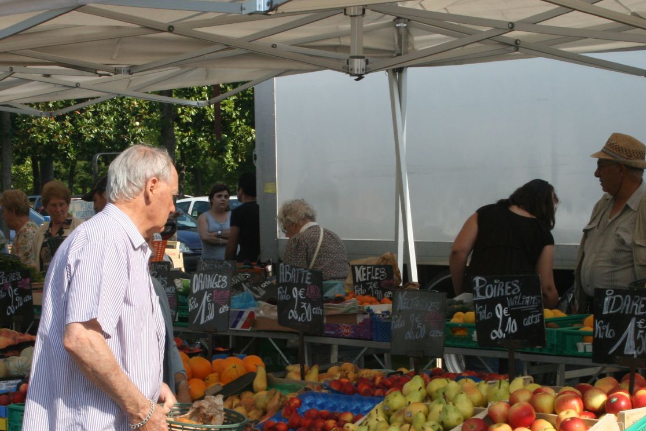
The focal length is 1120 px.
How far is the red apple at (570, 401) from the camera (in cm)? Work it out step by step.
Edge pixels: (554, 404), (584, 405)
True size: about 11.4 cm
Size in pixels = sqrt((584 - 554)^2 + (405 - 404)^2) = 30 px
Distance = focal length * true size / size in pixels = 1120 * 11.4 / 30 = 425.6 cm
